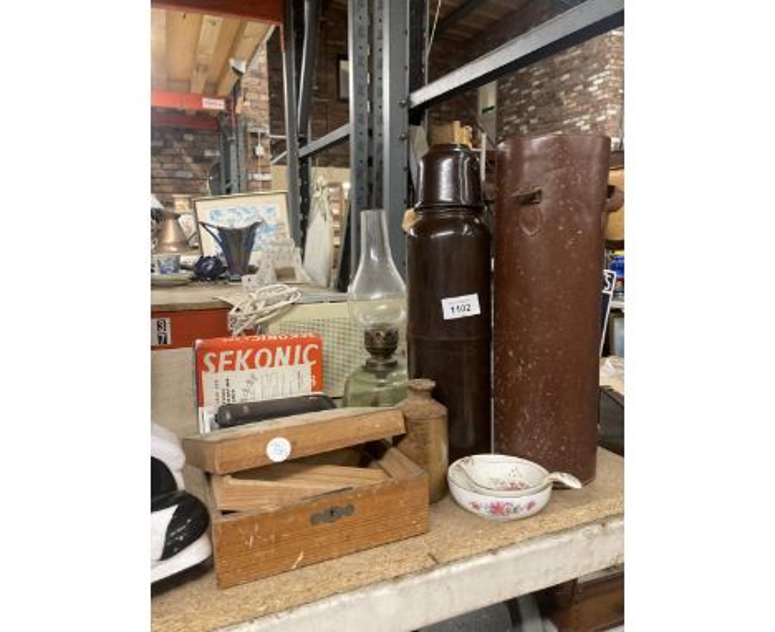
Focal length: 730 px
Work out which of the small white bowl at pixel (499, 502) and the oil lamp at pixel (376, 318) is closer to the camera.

Looks like the small white bowl.

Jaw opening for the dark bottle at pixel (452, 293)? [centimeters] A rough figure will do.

Close to 8 cm.

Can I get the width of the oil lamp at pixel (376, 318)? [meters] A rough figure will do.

That'd be about 0.07 m.

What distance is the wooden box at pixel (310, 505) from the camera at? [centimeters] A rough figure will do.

It's about 62 cm away.

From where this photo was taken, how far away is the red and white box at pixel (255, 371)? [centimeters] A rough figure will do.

The depth is 87 cm.

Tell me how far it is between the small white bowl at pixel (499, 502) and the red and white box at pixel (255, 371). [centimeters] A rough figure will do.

Around 34 cm, point to point.

